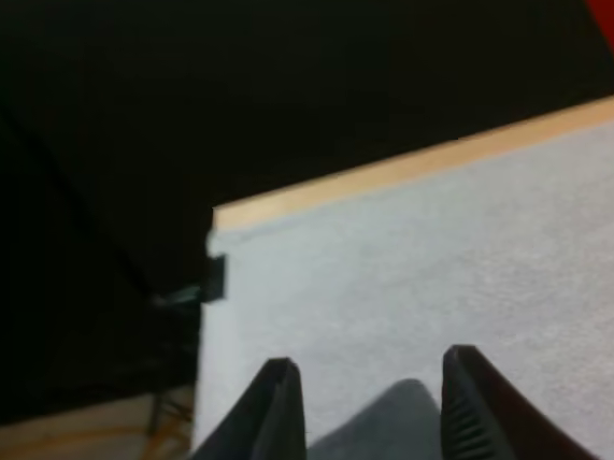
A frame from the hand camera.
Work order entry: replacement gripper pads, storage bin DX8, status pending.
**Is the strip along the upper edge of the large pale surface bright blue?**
No, it is tan.

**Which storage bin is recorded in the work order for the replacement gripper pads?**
Bin DX8.

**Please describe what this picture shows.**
The picture shows dark gripper fingers and a grey, round-tipped object in front of a pale, textured surface with a tan edge strip, set against a mostly black background.

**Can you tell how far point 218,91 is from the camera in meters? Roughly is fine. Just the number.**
1.16

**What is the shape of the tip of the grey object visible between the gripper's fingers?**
Rounded.

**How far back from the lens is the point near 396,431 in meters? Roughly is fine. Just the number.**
0.49

